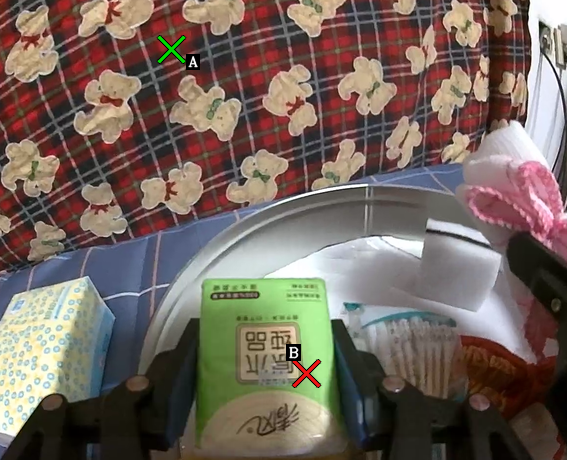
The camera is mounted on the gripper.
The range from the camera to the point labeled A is 231 millimetres.
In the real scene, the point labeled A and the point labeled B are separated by 283 millimetres, point to point.
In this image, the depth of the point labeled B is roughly 91 millimetres.
